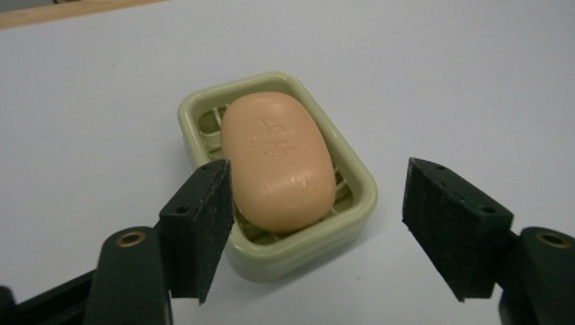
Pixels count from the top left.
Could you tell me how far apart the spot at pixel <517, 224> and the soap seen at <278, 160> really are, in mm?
160 millimeters
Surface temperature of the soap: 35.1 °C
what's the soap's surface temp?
The soap's surface temperature is 35.1 °C.
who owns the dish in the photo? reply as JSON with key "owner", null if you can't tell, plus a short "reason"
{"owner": null, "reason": "can't tell who owns it from a photo"}
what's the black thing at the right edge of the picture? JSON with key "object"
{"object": "gripper finger"}
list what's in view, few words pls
bar of soap, soap dish, white surface, black gripper fingers
